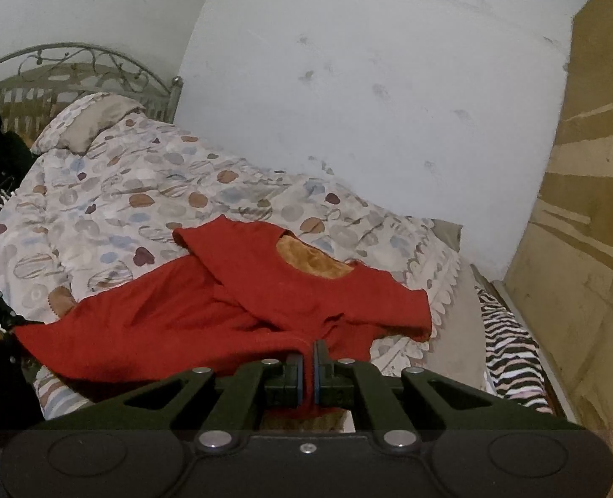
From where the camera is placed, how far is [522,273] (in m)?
1.201

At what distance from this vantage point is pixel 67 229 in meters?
0.479

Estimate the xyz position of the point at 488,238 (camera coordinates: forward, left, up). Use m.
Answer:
(1.429, -0.933, 0.070)

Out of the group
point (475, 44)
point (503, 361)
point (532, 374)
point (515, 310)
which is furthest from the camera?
point (475, 44)

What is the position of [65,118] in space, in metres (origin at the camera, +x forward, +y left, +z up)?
(0.857, 0.908, 0.516)

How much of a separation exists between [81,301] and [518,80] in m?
1.912

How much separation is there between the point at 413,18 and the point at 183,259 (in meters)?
1.733

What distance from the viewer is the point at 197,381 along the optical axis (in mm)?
80

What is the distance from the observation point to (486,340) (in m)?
0.636

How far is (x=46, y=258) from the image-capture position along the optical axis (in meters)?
0.414

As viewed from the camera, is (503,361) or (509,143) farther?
(509,143)

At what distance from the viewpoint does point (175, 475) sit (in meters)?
0.039

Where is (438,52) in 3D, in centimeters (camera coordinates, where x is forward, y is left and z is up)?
(132.9, -68.8, 105.5)

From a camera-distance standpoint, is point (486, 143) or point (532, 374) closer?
point (532, 374)

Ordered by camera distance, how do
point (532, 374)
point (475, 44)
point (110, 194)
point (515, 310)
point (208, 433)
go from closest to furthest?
point (208, 433) < point (532, 374) < point (110, 194) < point (515, 310) < point (475, 44)

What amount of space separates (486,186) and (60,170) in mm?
1811

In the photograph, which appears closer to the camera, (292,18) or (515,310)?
(515,310)

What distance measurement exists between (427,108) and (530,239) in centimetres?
82.9

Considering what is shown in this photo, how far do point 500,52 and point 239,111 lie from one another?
1.553 metres

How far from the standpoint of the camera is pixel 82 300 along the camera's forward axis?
0.330 m

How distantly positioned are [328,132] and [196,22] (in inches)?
53.82

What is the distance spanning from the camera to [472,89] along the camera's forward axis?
1315mm

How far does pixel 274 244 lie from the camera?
0.633 m
